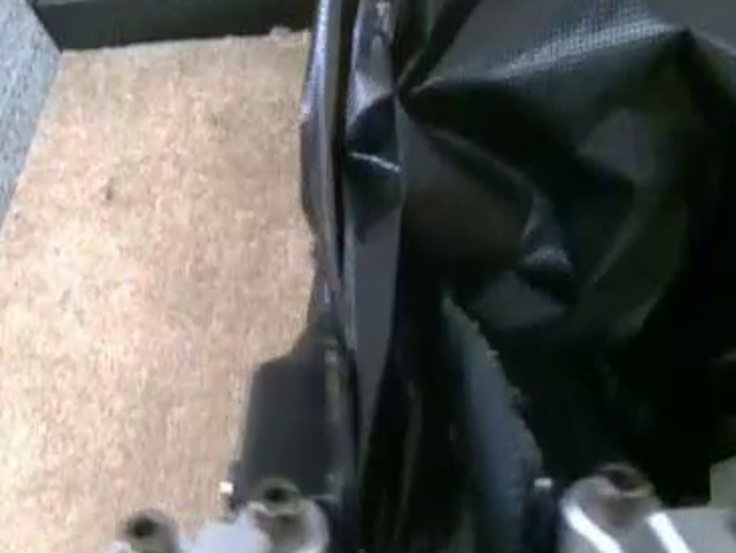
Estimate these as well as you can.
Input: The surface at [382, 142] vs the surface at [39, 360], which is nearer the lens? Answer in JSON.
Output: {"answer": "surface at [382, 142]"}
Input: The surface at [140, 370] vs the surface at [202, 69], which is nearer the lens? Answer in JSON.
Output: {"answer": "surface at [140, 370]"}
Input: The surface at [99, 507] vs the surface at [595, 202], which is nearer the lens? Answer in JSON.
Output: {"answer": "surface at [595, 202]"}
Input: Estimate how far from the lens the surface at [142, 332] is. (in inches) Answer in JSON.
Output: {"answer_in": 22}
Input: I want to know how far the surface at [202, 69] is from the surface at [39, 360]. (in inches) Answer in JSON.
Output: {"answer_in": 10}
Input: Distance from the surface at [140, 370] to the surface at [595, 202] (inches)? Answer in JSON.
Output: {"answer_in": 18}
